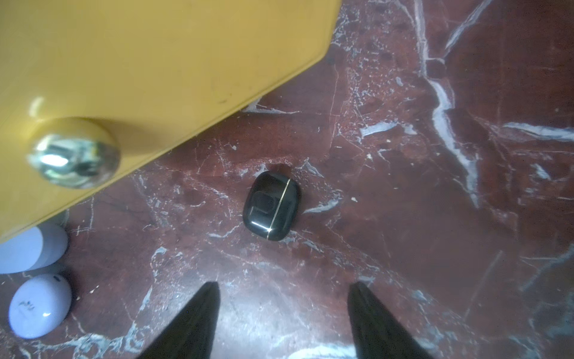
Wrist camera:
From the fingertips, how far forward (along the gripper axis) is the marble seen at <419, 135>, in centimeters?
roughly 12.0 centimeters
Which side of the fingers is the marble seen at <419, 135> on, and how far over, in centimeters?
12.5 centimeters to the right
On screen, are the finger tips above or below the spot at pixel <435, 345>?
above
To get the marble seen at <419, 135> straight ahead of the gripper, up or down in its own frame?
up
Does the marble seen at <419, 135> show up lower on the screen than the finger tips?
no
